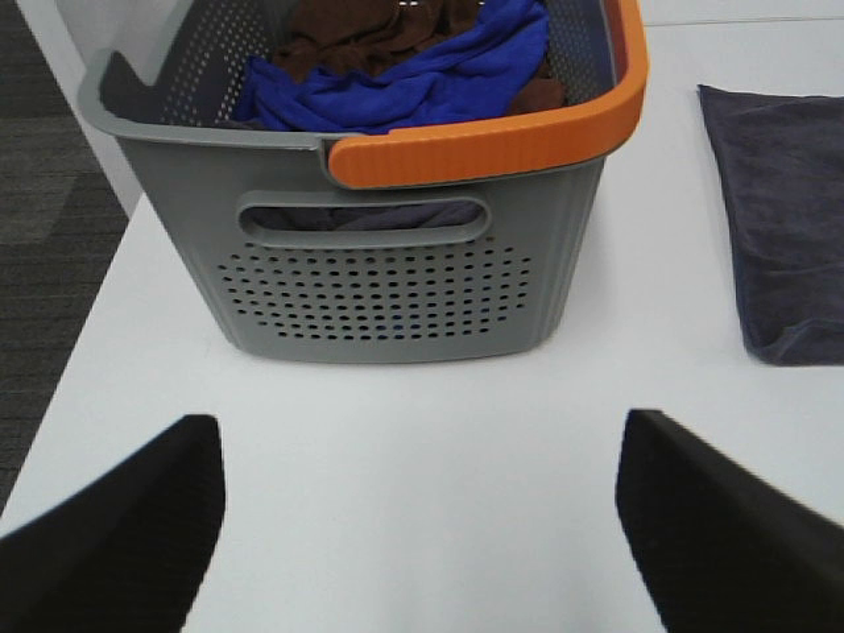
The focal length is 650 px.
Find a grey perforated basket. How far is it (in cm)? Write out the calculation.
Position in the image: (476, 289)
Edges: (85, 82), (556, 321)
Size in pixels = sqrt((556 - 85)^2 + (321 - 82)^2) = 528 px
Physical size ≈ 28.4 cm
Depth = focal length * physical size / size in pixels = 650 * 28.4 / 528 = 35.0 cm
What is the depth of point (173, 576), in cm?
9.9
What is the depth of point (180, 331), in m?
0.45
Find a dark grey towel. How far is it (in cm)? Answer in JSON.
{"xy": [778, 145], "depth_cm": 54.3}
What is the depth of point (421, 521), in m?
0.36
